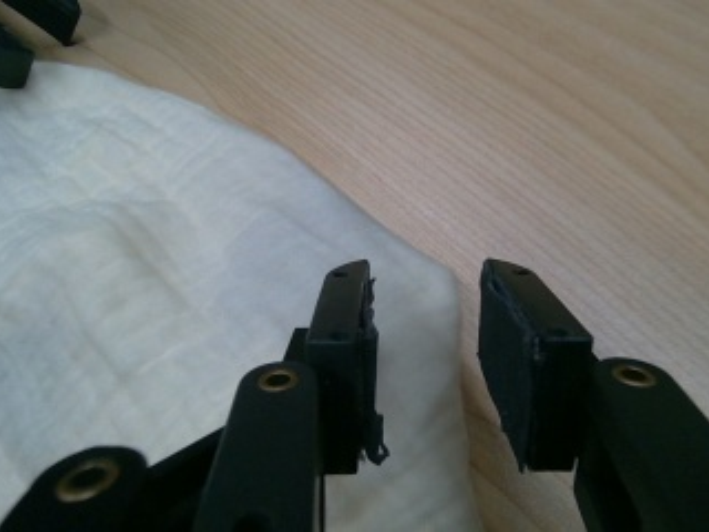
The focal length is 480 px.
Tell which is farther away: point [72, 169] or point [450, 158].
point [72, 169]
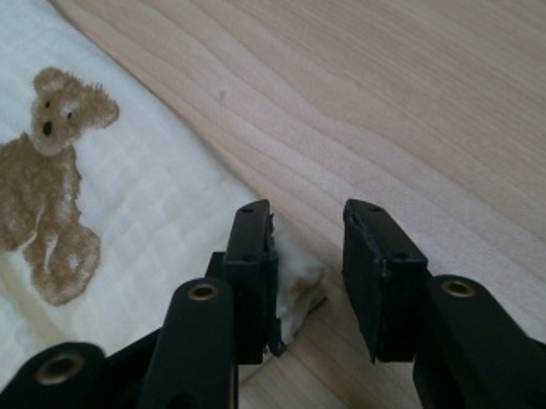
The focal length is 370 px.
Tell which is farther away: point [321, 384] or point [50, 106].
point [50, 106]
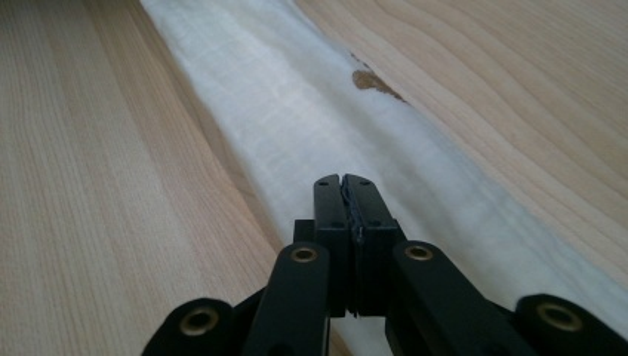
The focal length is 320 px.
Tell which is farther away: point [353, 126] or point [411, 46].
point [411, 46]
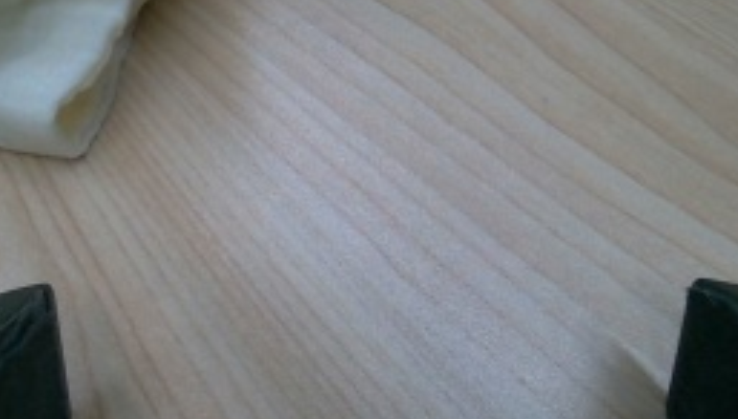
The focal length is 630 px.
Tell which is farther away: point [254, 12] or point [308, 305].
point [254, 12]
